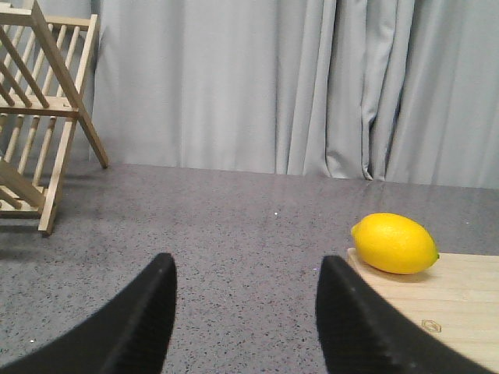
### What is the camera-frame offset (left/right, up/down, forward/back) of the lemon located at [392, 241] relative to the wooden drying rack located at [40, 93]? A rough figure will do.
422mm right, then 176mm down, then 102mm back.

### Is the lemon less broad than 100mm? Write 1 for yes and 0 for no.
1

